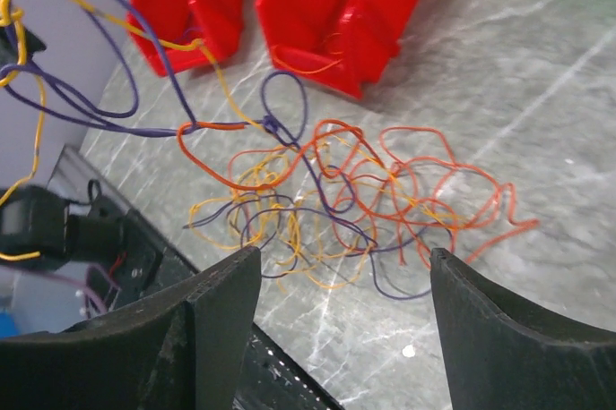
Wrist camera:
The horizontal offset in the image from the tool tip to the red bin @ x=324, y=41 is thirty-two millimetres left.
